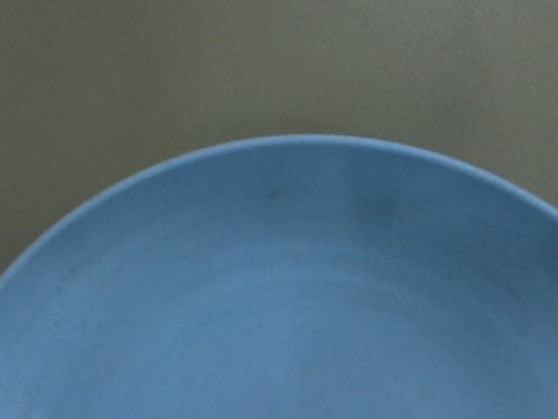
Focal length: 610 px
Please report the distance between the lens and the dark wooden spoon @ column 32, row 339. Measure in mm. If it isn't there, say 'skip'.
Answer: skip
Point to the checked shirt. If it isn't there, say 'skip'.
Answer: skip
Locate the bare plate and estimate the distance from the camera (mm). If it isn't there, say 'skip'.
Answer: column 296, row 333, 193mm
